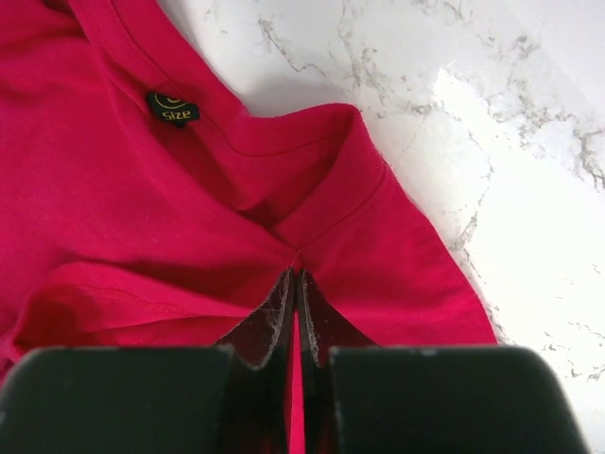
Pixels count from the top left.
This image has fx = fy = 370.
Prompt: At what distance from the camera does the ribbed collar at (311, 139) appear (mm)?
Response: 131 mm or so.

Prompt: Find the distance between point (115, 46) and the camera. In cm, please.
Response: It's 12.7 cm away.

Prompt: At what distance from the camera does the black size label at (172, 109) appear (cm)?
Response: Somewhere near 13.2 cm.

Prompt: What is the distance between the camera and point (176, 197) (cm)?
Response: I'd estimate 14.6 cm.

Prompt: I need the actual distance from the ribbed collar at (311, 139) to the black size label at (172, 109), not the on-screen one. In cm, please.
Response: Looks like 5.1 cm.

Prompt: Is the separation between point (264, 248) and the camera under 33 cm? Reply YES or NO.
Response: YES

